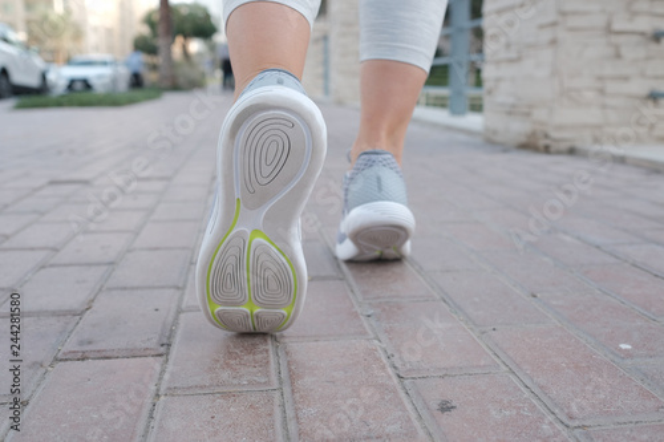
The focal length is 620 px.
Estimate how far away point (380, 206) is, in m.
1.506
